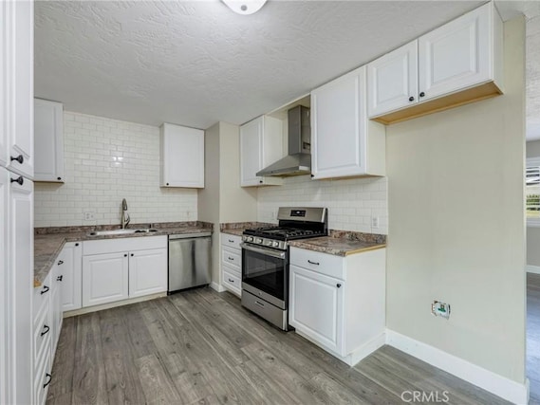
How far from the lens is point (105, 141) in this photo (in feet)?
11.1

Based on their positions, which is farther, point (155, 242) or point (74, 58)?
point (155, 242)

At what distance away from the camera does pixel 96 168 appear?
3314 millimetres

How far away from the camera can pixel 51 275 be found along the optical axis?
1741 millimetres

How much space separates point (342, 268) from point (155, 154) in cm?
322

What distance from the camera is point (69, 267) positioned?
2.68 meters

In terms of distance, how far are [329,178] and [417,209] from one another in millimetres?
814

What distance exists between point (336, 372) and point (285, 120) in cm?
292

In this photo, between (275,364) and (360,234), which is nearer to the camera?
(275,364)

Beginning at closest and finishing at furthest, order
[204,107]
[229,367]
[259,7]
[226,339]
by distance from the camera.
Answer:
1. [259,7]
2. [229,367]
3. [226,339]
4. [204,107]

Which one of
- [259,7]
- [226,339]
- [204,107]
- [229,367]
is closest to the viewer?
[259,7]

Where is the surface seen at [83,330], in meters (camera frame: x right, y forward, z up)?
(-1.88, 2.44, -1.29)

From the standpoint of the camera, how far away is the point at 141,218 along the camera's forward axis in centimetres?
365

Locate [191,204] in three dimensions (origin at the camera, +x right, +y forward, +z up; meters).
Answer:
(-1.32, 4.12, -0.03)

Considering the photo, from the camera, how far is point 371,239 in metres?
2.42

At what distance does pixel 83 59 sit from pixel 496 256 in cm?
342

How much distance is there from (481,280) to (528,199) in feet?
15.3

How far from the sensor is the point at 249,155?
3569 mm

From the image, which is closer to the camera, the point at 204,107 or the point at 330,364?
the point at 330,364

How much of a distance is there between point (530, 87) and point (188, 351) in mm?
4223

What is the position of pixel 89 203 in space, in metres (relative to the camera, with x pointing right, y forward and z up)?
(-2.42, 3.26, -0.01)

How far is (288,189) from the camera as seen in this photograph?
343cm

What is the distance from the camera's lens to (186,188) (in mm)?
4040
